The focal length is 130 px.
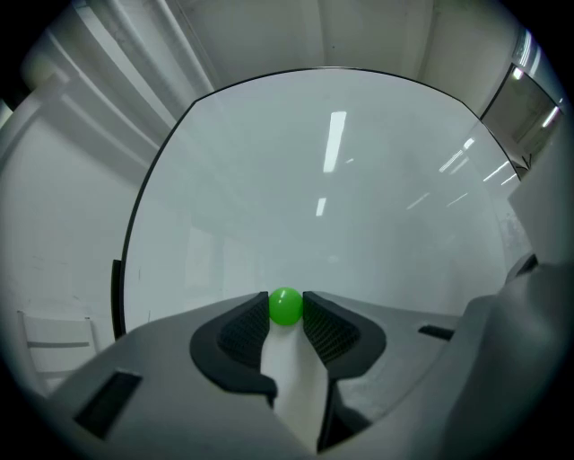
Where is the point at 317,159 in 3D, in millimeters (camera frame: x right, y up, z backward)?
(41, 86, -161)

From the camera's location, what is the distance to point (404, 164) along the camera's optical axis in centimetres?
13.8

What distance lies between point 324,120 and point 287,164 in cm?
10.9

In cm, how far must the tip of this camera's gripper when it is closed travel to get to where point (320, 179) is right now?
12.1

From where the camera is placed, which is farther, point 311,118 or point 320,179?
point 311,118

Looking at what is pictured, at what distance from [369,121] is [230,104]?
1.049 feet

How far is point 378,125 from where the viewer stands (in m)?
0.16

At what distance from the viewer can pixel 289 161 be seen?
0.17 meters

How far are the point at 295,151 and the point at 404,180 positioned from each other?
0.482 ft

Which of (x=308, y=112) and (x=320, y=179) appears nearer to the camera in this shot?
(x=320, y=179)

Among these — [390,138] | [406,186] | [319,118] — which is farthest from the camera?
[319,118]

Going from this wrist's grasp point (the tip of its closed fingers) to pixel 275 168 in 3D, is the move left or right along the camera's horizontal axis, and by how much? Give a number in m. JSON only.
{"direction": "left", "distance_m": 0.021}

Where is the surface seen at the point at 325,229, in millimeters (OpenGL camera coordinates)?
(40, -3, -136)

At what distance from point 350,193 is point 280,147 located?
117 mm

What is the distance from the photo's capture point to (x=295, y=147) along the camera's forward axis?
173 millimetres

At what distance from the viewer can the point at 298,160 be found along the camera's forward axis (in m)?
0.17

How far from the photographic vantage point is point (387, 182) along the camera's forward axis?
13.7 centimetres

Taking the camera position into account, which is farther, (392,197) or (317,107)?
(317,107)

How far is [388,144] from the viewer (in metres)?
0.15

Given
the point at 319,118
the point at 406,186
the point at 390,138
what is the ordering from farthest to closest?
the point at 319,118 → the point at 390,138 → the point at 406,186

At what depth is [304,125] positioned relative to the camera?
0.603 ft

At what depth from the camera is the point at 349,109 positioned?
0.601 feet

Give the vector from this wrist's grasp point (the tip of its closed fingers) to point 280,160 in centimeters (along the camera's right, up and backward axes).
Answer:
(-1.5, 14.2, -6.2)

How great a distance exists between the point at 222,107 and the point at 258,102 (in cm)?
11.5

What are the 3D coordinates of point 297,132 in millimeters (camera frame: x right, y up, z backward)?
(18, 143, -182)
